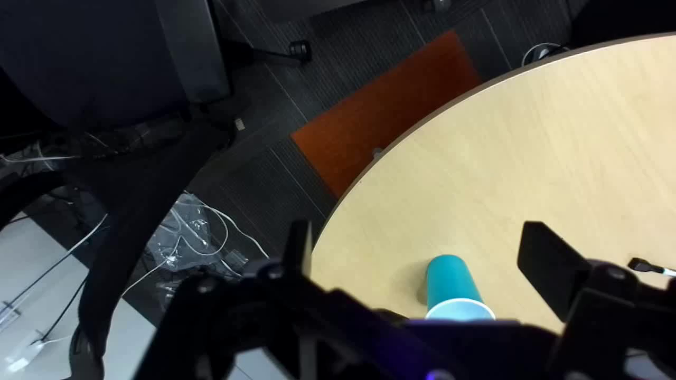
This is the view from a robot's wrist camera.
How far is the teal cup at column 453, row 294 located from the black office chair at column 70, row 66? Roughly 774mm.
